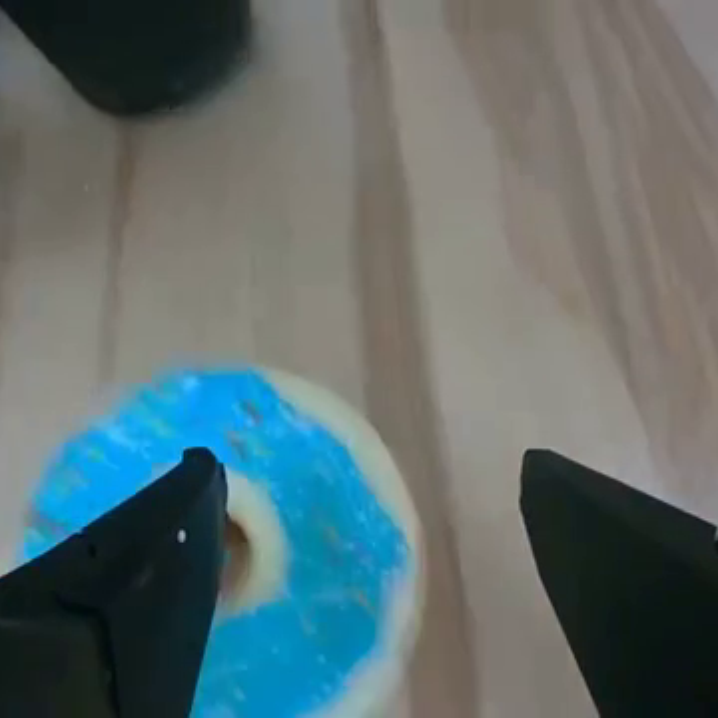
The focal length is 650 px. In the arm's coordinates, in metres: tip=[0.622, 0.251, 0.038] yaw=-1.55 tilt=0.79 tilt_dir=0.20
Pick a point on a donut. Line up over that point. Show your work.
Donut: at (314, 631)
Going straight down, the gripper lands at: (380, 485)
Gap right in the image ≈ -0.013 m
Gap up in the image ≈ -0.025 m
Image right, in the arm's axes = (cos(yaw), sin(yaw)) = (cos(-1.55), sin(-1.55)) = (0.021, -1.000)
Image up, in the arm's axes = (-sin(yaw), cos(yaw)) = (1.000, 0.021)
Move = gap right × image right + gap up × image up = -0.013 × (0.021, -1.000) + (-0.025) × (1.000, 0.021) = (-0.025, 0.012) m
New position = tip + move = (0.622, 0.251) + (-0.025, 0.012) = (0.597, 0.263) m
Distance to move = √((-0.025)² + 0.012²) = 0.028 m
Lined up already (within 0.02 m)? 0.028 ≥ 0.02, so no
